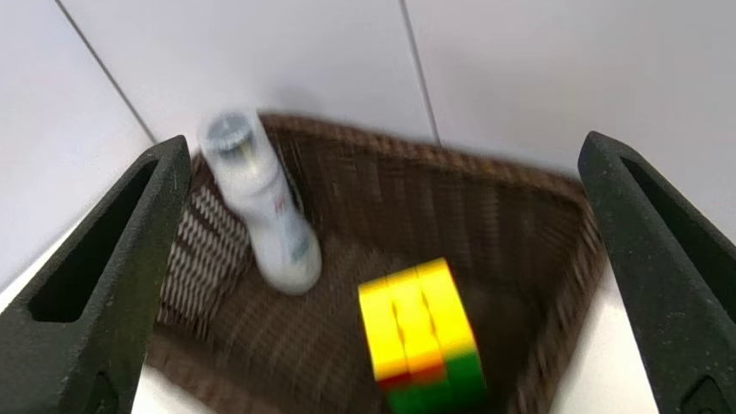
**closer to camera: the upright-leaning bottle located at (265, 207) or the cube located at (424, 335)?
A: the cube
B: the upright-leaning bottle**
A

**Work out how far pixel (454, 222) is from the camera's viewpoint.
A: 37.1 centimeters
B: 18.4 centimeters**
A

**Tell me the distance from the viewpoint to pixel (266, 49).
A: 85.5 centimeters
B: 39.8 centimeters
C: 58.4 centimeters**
B

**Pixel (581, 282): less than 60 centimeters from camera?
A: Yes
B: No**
A

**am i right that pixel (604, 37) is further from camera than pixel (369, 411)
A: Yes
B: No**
B

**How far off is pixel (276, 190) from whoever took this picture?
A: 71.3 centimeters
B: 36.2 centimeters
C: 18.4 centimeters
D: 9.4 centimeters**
B

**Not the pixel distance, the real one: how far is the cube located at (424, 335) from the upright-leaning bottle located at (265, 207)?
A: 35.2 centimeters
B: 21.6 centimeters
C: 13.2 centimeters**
C

